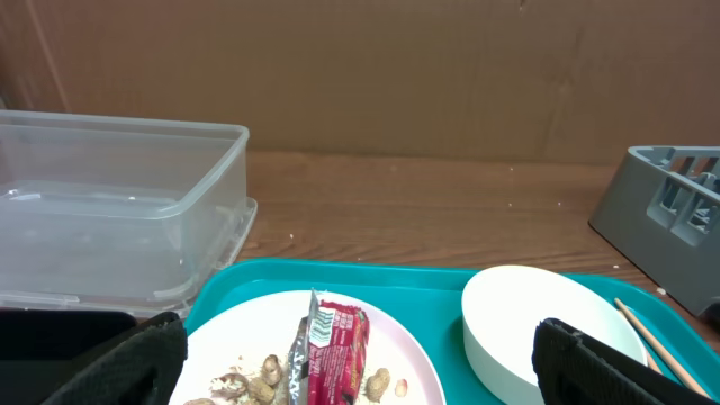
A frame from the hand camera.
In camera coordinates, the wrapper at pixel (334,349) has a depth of 22.9 centimeters.
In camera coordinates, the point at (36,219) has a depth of 26.1 centimeters.
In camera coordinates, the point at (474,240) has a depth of 42.4 centimeters.
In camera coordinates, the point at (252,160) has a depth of 58.0 centimeters.
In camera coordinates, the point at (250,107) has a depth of 57.8 centimeters.
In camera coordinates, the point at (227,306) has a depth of 31.5 centimeters.
